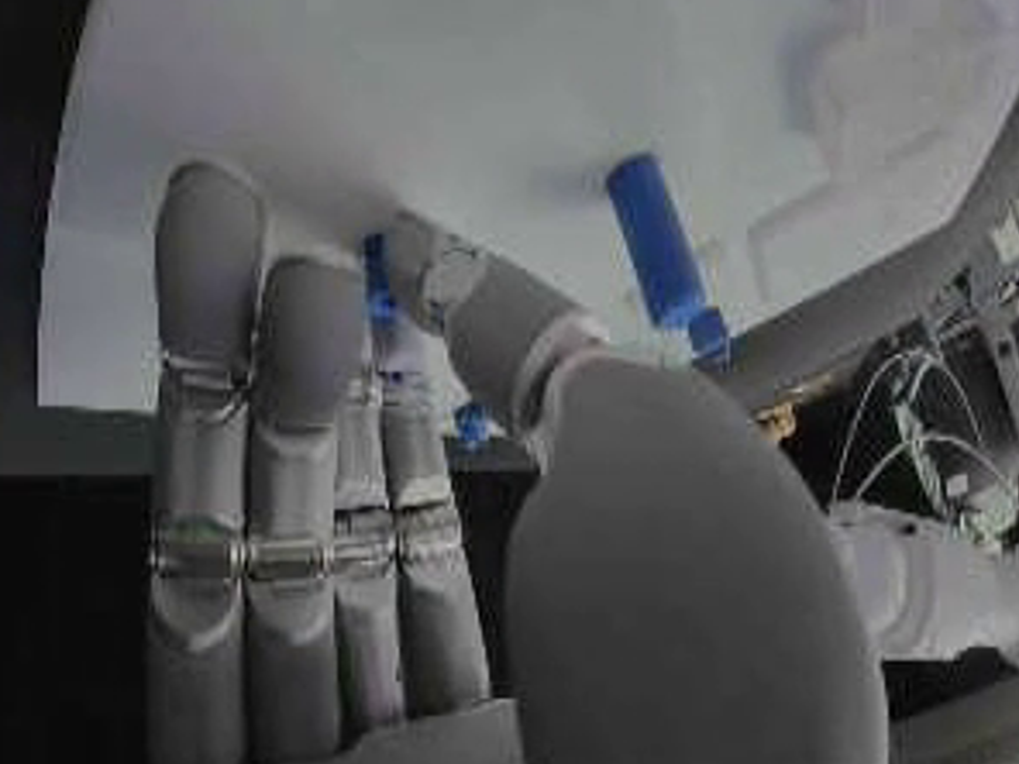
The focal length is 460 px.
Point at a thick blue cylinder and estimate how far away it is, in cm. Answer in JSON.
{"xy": [655, 242], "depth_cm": 10.8}
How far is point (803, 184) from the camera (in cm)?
15.9
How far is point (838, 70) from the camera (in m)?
0.102
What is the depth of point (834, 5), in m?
0.082
